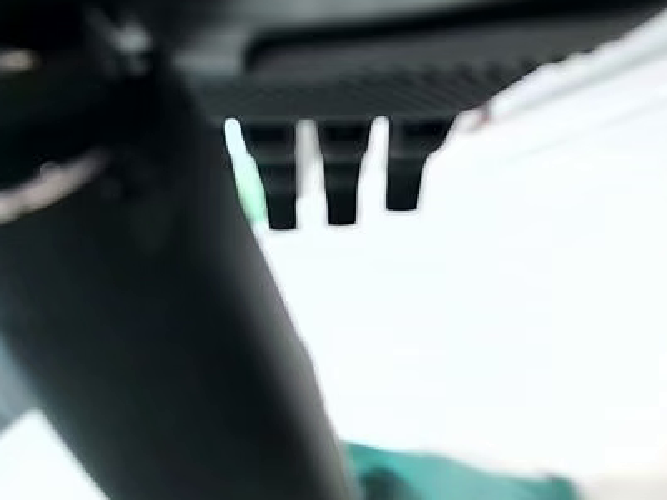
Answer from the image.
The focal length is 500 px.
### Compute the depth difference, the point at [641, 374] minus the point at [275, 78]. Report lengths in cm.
Around 26.0 cm

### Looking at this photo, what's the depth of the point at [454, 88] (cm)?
Around 7.8 cm

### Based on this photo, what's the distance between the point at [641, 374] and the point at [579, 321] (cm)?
Around 9.1 cm

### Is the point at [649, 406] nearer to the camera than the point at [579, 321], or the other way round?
The point at [649, 406]

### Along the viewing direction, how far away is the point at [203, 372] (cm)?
Around 6.8 cm

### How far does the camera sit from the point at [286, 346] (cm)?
Around 7.6 cm

